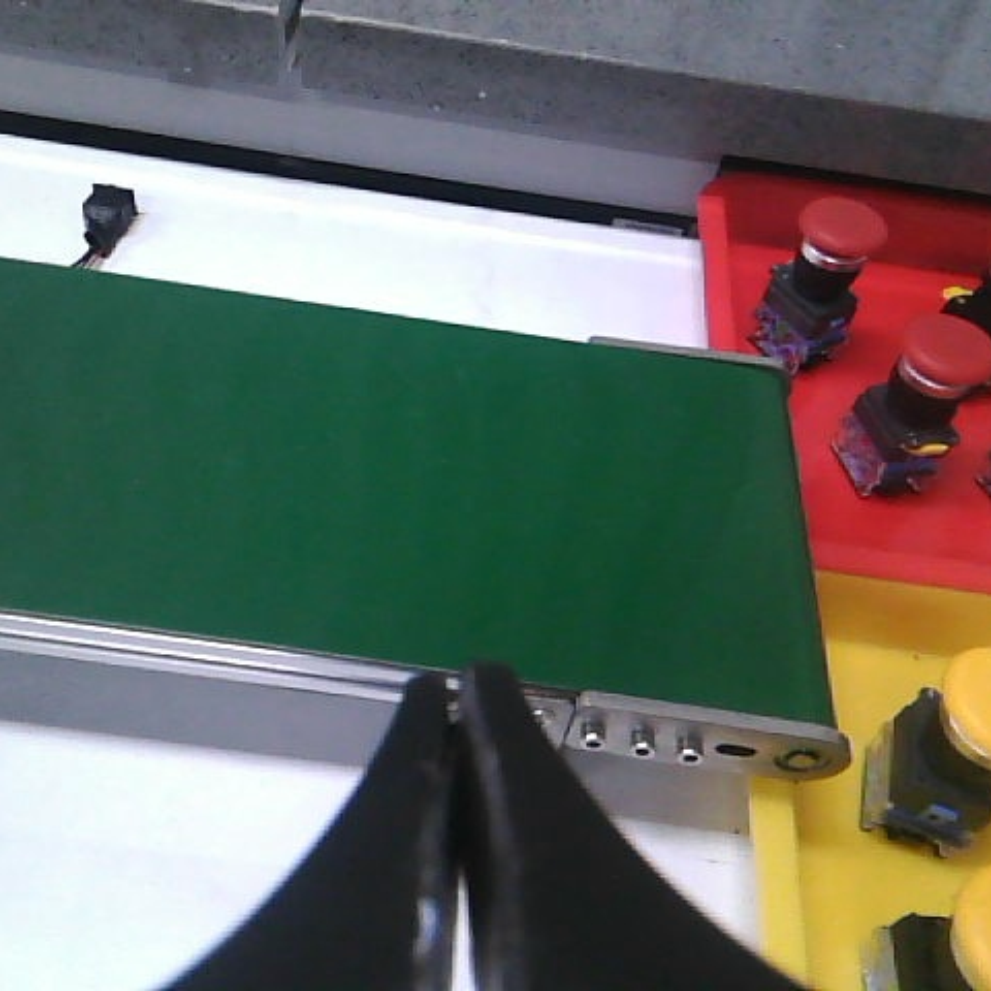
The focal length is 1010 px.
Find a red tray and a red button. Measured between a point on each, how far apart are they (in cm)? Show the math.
Red tray: pixel (946, 537), depth ≈ 42.8 cm
Red button: pixel (837, 226), depth ≈ 43.6 cm
Difference across the image ≈ 14.0 cm
Depth difference = 43.6 − 42.8 = 0.8 cm
Total distance = √(difference across the image² + depth difference²) = √(14.0² + 0.8²) = 14.0 cm
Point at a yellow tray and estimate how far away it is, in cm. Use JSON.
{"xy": [837, 882], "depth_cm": 32.9}
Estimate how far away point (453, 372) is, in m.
0.372
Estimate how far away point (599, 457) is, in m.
0.353
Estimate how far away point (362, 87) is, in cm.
50.2
